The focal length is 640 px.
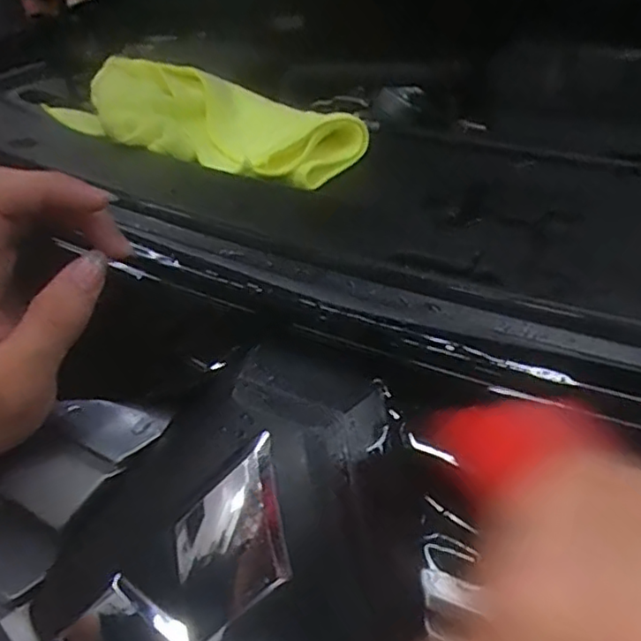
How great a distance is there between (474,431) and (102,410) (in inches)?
7.80

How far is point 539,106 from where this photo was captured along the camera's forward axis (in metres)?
0.766

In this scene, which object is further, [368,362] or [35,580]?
[35,580]

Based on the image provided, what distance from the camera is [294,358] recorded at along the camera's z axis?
0.907ft

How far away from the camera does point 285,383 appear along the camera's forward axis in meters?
0.265

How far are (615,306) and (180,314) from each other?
19.5cm

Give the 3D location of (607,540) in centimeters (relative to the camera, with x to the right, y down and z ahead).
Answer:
(7.0, 5.4, 15.7)

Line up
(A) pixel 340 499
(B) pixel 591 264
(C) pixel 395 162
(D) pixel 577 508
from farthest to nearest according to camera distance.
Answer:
(C) pixel 395 162, (B) pixel 591 264, (A) pixel 340 499, (D) pixel 577 508

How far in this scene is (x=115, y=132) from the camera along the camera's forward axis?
485 mm

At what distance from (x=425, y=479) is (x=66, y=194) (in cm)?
18.3

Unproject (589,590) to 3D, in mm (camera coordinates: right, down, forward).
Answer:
(61, 61, 146)

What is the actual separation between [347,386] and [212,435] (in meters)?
0.059

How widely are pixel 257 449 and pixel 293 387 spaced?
0.031 meters

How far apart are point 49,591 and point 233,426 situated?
13.6cm

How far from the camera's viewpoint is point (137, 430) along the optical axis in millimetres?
304

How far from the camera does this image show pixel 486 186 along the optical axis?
1.523 ft

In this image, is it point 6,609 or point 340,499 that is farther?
point 6,609

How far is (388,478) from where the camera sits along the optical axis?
24.7 centimetres

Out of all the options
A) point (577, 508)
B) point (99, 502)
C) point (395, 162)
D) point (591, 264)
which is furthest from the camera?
point (395, 162)

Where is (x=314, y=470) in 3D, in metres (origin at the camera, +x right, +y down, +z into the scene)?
(-0.002, 0.057, 0.245)

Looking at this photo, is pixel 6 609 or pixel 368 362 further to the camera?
pixel 6 609

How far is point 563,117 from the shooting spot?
2.526 ft

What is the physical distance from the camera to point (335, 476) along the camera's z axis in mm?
244
